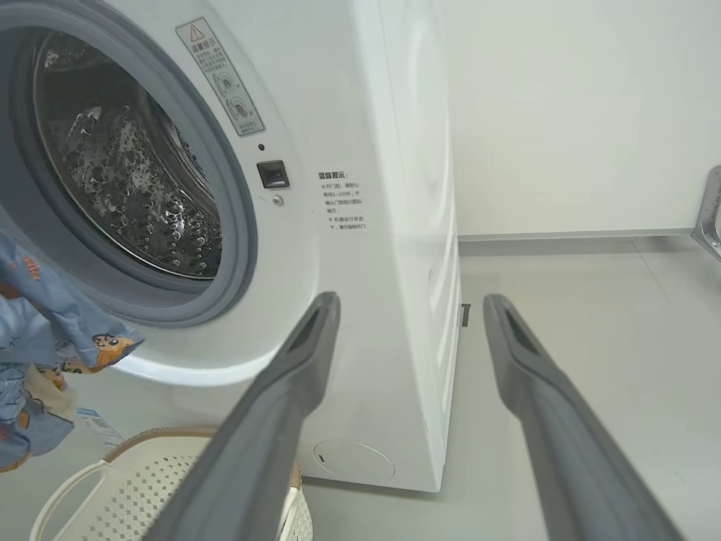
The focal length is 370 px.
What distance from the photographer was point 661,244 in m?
0.96

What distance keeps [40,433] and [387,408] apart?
0.32 meters

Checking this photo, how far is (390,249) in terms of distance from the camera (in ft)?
0.98

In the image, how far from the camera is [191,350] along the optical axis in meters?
0.47

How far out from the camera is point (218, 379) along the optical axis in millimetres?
460

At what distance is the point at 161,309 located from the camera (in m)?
0.44

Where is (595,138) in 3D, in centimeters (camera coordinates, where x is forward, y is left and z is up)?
(81.8, -54.1, 30.6)

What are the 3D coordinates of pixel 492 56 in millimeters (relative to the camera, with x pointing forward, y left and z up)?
(803, -284, 463)

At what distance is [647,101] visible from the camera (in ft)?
2.48

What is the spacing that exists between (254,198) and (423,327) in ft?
0.70

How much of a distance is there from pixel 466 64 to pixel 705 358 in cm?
77.0

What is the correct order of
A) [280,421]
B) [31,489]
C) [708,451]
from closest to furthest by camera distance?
[280,421] < [708,451] < [31,489]

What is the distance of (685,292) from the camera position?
76.8 centimetres

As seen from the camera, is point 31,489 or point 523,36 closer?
point 31,489

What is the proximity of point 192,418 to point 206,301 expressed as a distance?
22.0cm

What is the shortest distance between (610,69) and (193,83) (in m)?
0.84

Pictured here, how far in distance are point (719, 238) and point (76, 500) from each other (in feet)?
4.48

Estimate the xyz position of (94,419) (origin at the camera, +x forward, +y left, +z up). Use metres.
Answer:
(0.634, 0.452, -0.253)

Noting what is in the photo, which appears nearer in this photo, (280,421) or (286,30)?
(280,421)

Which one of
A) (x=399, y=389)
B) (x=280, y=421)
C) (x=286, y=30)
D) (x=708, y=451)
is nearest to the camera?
(x=280, y=421)

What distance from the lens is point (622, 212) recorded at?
879 millimetres

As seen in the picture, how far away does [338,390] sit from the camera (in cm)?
40.6
